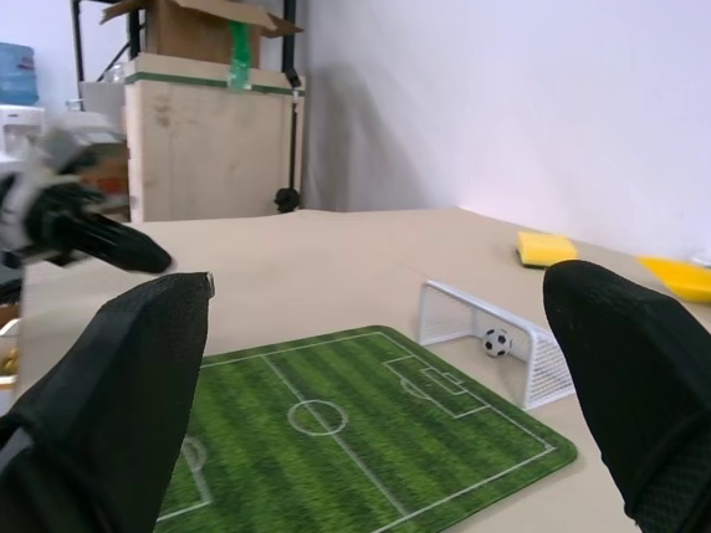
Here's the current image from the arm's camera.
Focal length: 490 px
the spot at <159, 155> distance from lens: 116.4 cm
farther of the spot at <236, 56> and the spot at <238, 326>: The spot at <236, 56>
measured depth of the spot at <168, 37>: 107.7 cm
